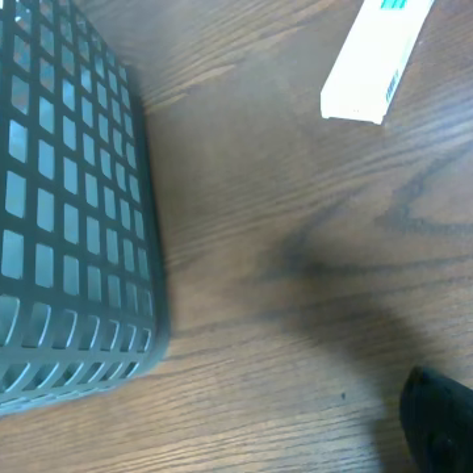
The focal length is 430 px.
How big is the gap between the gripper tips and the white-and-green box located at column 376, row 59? 0.330 metres.
